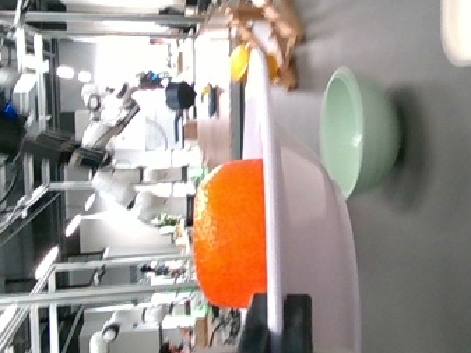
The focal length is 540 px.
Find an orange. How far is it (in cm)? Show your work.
Position in the image: (228, 207)
Opposite edges: (227, 163), (230, 308)
Size in pixels = √((230 - 227)² + (308 - 163)²) = 145 px
Physical size ≈ 6.1 cm
Distance = focal length × physical size / size in pixels = 540 × 6.1 / 145 = 22.7 cm
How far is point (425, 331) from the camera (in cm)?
50.4
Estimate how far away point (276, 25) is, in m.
1.01
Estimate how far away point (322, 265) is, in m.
0.17
